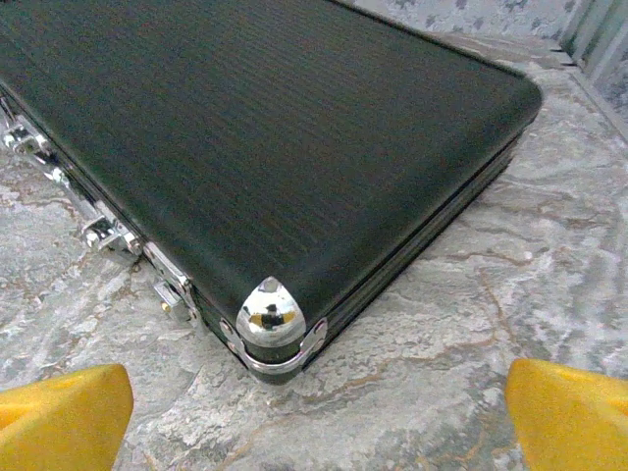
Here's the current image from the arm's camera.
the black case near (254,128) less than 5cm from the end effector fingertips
No.
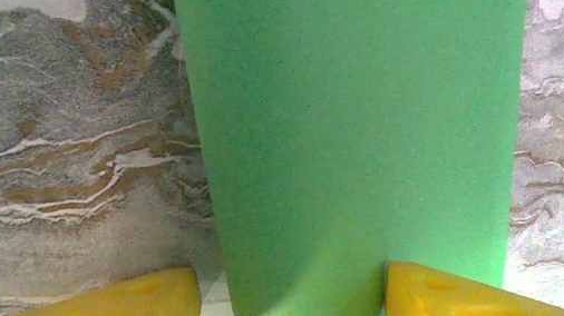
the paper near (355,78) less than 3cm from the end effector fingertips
No.
